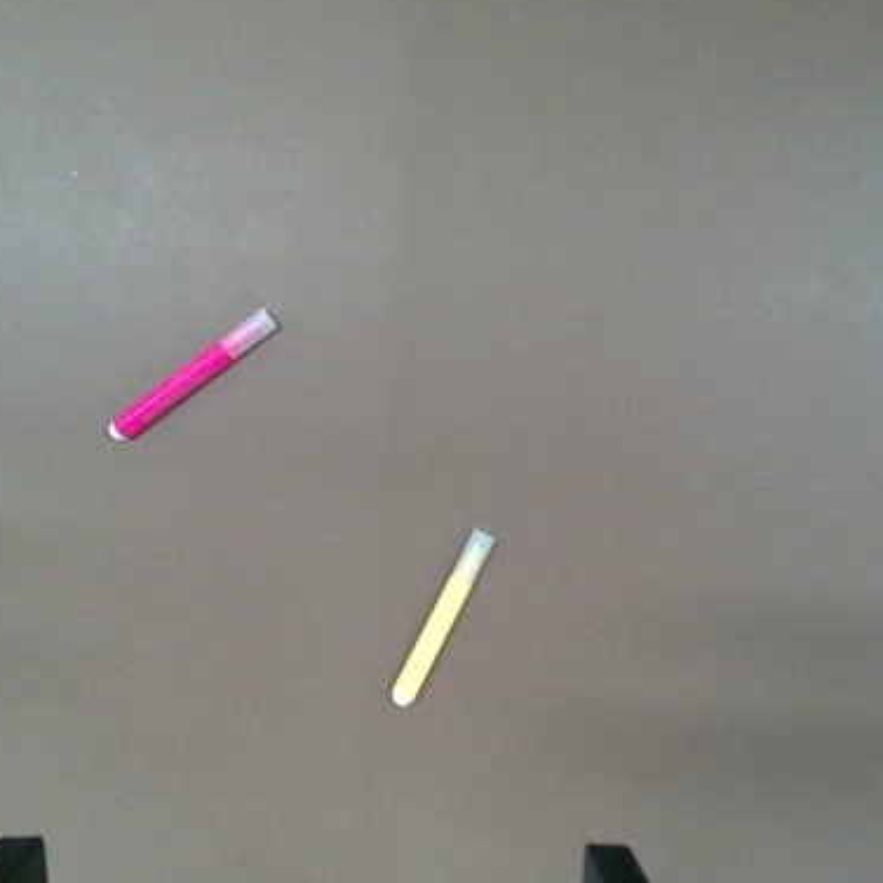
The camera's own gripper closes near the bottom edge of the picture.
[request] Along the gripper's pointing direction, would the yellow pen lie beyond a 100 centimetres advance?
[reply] no
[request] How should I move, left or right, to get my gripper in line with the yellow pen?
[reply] right
